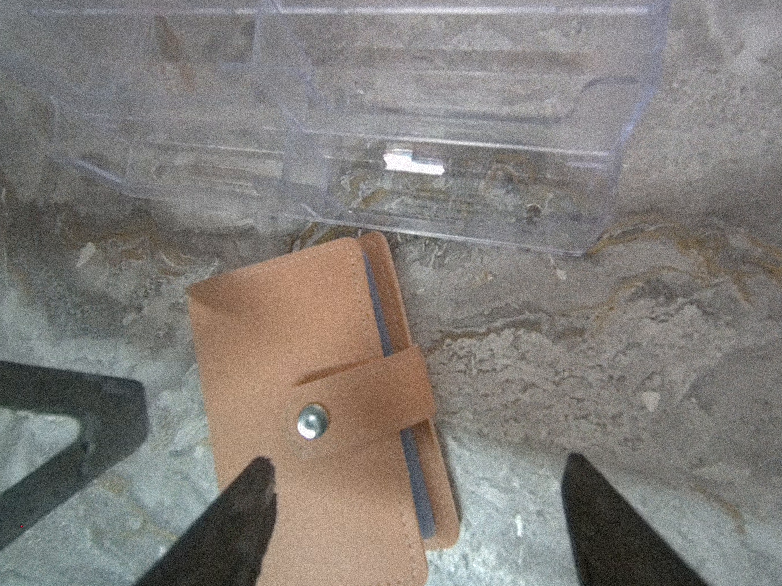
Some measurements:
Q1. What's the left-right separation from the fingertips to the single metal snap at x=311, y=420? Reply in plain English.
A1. Approximately 36 millimeters to the left.

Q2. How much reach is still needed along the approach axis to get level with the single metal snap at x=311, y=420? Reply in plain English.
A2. 26 millimeters from the fingertips.

